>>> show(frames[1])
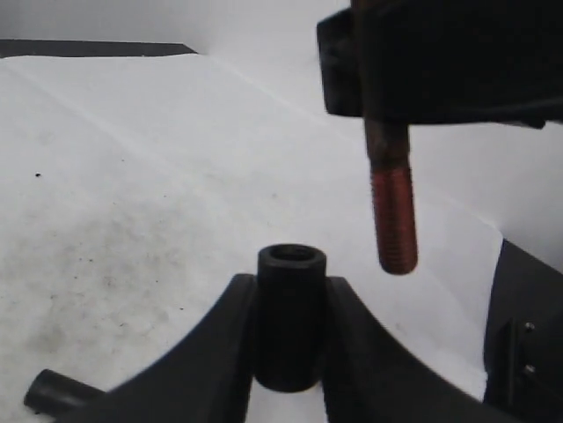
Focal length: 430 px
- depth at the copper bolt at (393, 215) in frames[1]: 10.7 centimeters.
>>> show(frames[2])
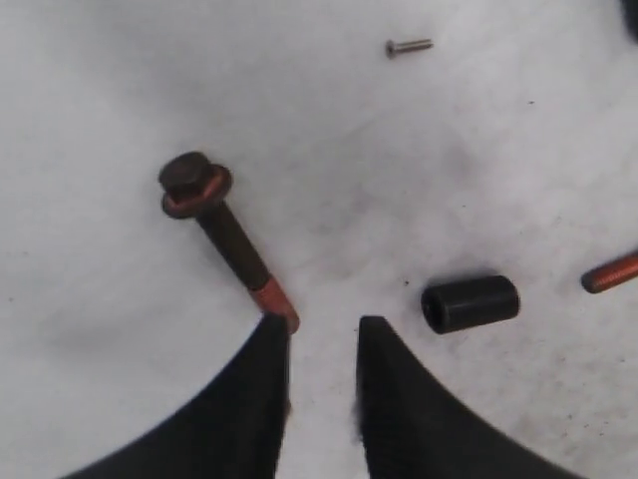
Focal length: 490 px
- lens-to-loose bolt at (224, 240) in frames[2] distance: 14.3 centimeters.
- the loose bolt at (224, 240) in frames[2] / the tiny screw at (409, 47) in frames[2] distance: 7.9 centimeters.
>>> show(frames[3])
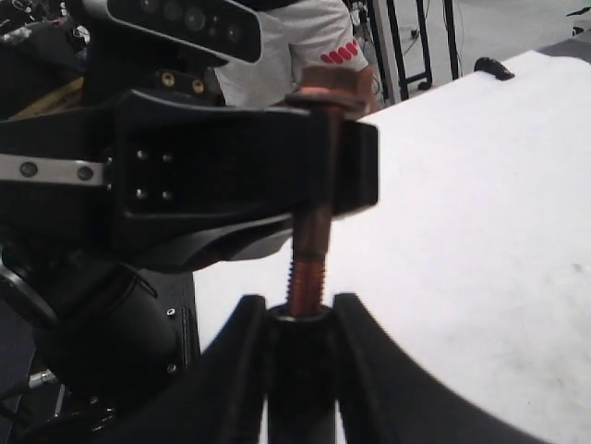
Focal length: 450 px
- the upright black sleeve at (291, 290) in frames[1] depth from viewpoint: 10.3 centimeters.
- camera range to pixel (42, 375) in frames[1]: 21.2 centimeters.
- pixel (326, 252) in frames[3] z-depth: 10.7 centimeters.
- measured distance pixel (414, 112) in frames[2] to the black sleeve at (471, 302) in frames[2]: 7.6 centimeters.
